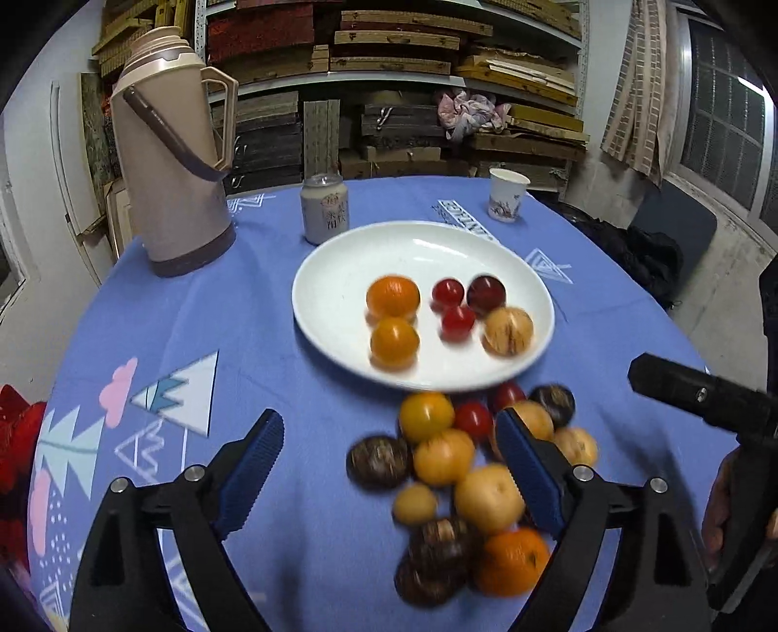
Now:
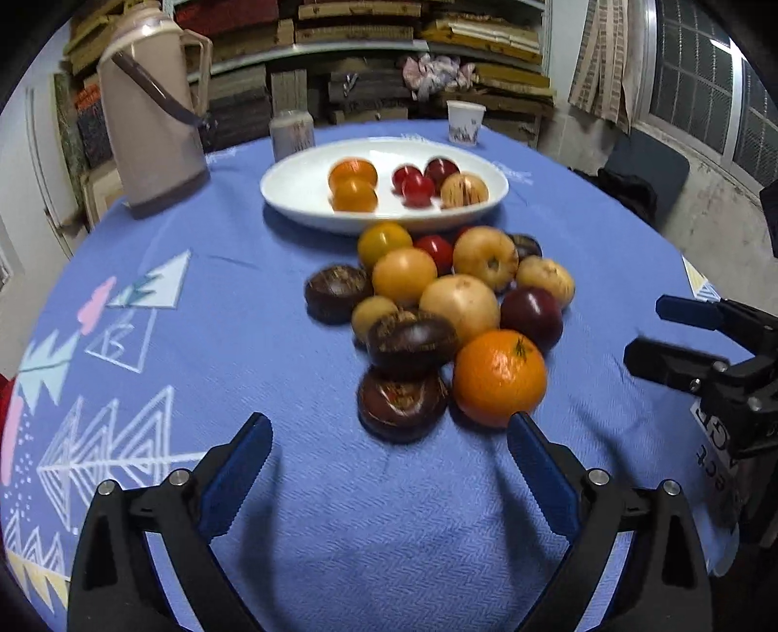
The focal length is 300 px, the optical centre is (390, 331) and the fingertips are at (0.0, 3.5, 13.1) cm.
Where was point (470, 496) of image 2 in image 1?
out of view
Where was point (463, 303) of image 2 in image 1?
[494, 505]
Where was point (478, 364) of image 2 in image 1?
[498, 555]
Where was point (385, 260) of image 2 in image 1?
[428, 448]
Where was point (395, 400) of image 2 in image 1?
[428, 588]
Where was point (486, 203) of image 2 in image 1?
[530, 354]
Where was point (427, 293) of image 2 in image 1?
[463, 487]
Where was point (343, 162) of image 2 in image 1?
[383, 279]
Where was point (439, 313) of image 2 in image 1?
[472, 514]
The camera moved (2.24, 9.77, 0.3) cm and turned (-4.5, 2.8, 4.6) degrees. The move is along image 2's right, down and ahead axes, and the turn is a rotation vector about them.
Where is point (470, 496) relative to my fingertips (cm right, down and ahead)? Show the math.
Same point in image 1: out of view, so can't triangulate
Depth ~ 11.5 cm
Right of the camera ~ 3.6 cm
Down from the camera ~ 7.3 cm
Offset = (right, down, depth) - fingertips = (3.6, 7.3, 11.5) - (0.0, 3.5, 13.1) = (3.6, 3.8, -1.6) cm
Is that point where the fingertips would close? no
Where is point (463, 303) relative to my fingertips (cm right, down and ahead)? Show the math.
Same point in image 1: (494, 505)
Lens distortion: too large to triangulate
Depth ~ 14.7 cm
Right of the camera = (x - centre x) * depth / focal length = (463 - 390) * 14.7 / 300 = 3.6 cm
Down from the camera = (y - centre y) * depth / focal length = (303 - 331) * 14.7 / 300 = -1.4 cm
Offset = (right, down, depth) - fingertips = (3.6, -1.4, 14.7) - (0.0, 3.5, 13.1) = (3.6, -4.9, 1.6) cm
Is that point where the fingertips would close? no
